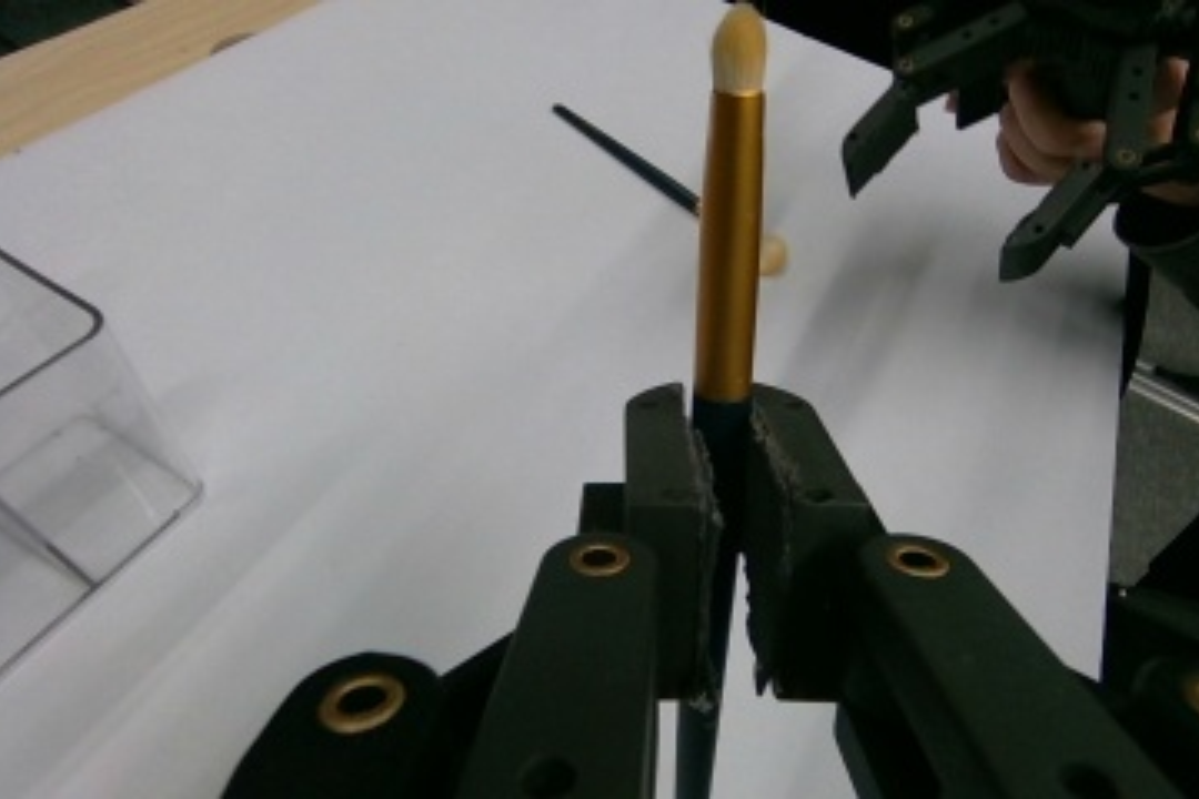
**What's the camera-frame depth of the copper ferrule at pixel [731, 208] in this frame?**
Depth: 86 millimeters.

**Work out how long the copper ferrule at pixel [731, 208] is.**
Roughly 36 millimeters at its longest.

